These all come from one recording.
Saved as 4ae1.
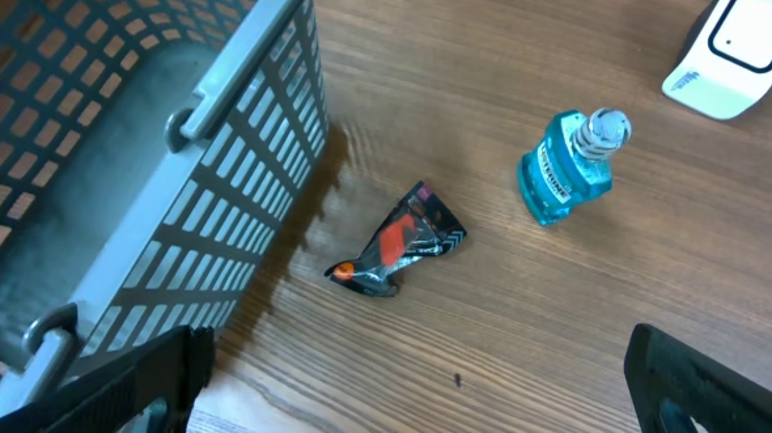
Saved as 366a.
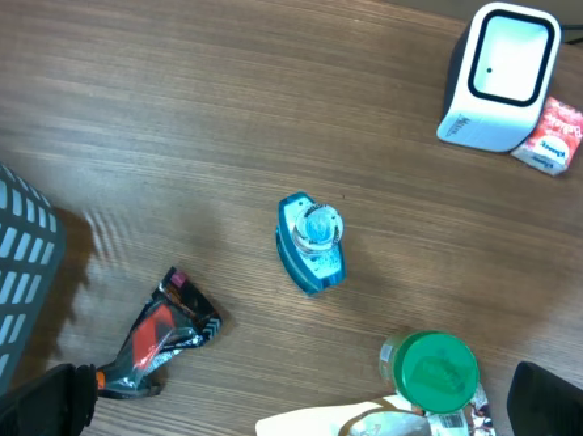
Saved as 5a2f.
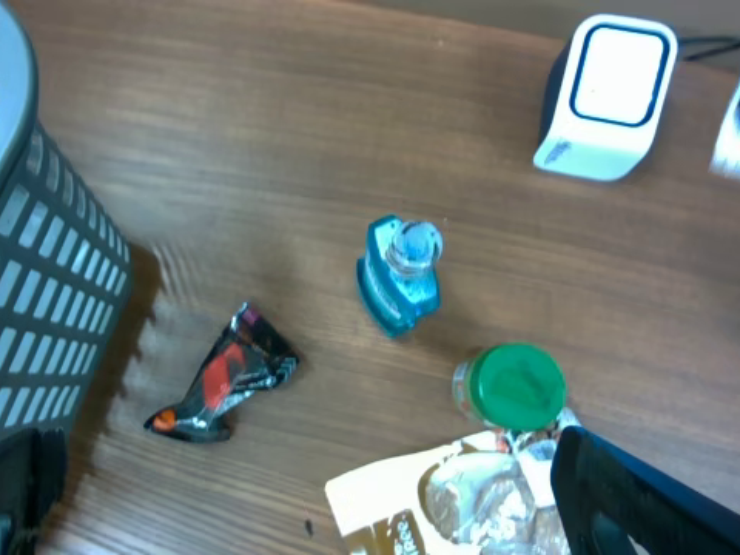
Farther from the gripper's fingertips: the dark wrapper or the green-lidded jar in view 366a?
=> dark wrapper
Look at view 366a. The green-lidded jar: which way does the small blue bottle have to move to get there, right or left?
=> right
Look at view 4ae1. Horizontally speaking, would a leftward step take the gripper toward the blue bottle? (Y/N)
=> N
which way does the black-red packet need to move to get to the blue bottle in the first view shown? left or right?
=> right
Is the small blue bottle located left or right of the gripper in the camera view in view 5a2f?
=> right
